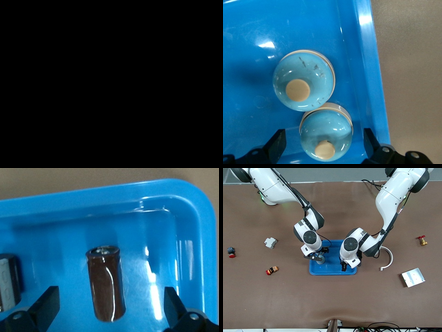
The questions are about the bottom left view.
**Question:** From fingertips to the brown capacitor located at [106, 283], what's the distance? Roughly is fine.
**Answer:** 1 in.

